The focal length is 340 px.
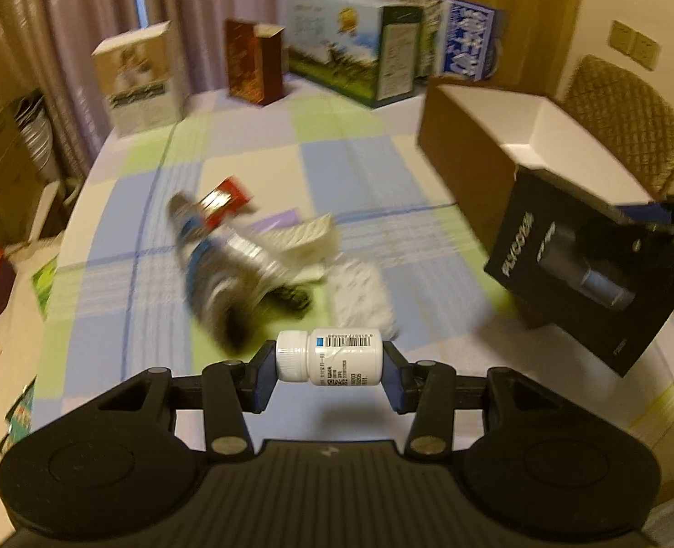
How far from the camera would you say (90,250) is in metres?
0.339

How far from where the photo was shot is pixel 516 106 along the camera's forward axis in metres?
0.452

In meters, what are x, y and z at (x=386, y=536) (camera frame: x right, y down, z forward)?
(0.008, 0.039, 0.039)

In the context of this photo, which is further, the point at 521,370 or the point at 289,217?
the point at 289,217

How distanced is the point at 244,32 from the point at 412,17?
28.9 centimetres

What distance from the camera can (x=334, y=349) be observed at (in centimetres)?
12.9

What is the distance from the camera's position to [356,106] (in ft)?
1.847

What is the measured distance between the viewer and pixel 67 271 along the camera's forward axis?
12.50 inches

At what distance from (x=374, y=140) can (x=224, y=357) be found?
0.384m

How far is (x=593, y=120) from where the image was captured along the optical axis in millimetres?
667

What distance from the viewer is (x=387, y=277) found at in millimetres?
337

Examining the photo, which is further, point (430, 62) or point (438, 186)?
point (430, 62)

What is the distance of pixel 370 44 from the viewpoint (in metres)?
0.468

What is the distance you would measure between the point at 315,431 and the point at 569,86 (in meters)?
1.058

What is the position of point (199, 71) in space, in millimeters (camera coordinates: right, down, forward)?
(-579, -851, 1165)

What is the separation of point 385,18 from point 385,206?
32.3cm

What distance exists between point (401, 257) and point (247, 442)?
1.011 feet

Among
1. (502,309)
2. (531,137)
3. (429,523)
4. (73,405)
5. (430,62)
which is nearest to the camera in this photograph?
(429,523)

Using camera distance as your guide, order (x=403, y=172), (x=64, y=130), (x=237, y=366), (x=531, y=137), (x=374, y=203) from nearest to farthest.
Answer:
(x=237, y=366) → (x=374, y=203) → (x=403, y=172) → (x=531, y=137) → (x=64, y=130)

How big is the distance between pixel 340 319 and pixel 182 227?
0.153 metres

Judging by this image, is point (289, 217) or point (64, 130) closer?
point (289, 217)

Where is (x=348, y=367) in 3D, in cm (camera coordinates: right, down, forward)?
(0.4, 3.6, 12.8)

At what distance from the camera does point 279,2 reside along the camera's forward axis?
3.438 feet
